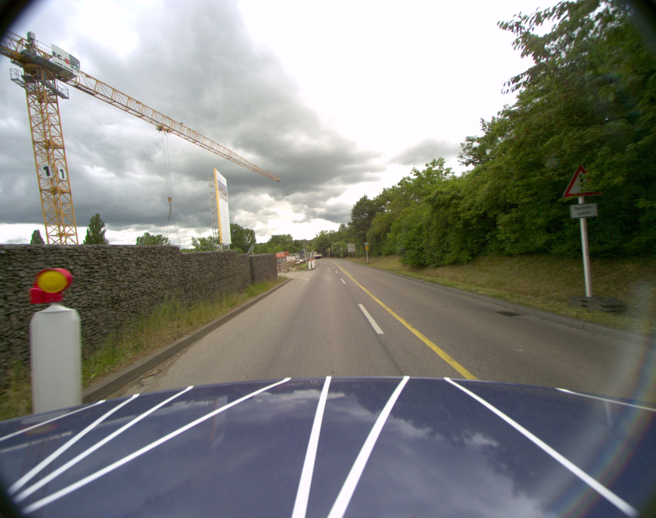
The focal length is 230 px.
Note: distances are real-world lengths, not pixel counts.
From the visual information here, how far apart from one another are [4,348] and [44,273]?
98 centimetres

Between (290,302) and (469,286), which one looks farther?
(469,286)

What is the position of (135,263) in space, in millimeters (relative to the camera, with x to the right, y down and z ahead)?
(-3885, 45, 4613)

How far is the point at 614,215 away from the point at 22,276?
11.0 m

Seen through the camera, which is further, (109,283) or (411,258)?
(411,258)

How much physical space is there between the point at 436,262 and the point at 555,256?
6.41m

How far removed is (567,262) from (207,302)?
1124 centimetres

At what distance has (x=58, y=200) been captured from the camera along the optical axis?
2622cm

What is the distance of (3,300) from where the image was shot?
2724 millimetres

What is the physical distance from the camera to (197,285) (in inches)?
265

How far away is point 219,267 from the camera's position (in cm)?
811

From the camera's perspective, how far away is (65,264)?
11.1ft

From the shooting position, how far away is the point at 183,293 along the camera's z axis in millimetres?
6029

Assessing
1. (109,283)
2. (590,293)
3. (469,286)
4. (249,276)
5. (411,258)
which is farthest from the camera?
(411,258)

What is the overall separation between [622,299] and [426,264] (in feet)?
32.1

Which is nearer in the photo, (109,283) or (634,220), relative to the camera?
(109,283)

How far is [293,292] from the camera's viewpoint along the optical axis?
11.6 metres

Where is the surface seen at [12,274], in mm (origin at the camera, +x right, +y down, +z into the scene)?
(-3877, 153, 2816)

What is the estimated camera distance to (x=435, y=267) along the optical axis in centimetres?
1407

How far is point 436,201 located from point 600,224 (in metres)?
5.59

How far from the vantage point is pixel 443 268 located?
44.6 feet

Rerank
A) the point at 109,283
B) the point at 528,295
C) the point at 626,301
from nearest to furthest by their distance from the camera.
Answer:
the point at 109,283, the point at 626,301, the point at 528,295

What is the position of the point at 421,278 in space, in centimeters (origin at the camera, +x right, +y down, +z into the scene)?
(546, 102, 1364)
